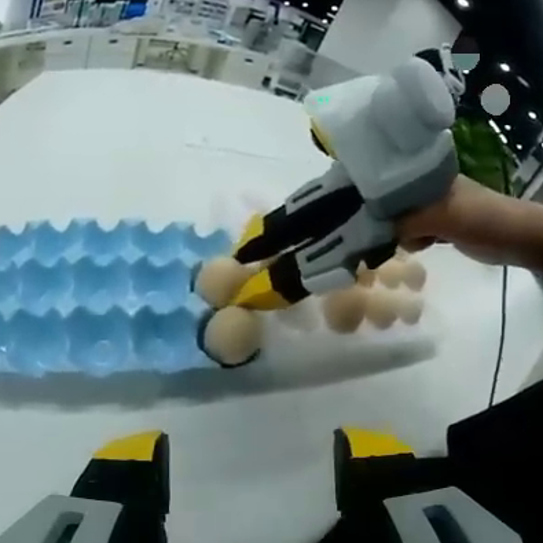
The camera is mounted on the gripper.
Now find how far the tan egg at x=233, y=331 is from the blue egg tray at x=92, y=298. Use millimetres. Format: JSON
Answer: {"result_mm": 110}
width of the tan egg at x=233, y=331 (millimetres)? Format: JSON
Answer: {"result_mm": 42}
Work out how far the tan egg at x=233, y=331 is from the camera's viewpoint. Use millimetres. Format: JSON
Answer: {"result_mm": 202}
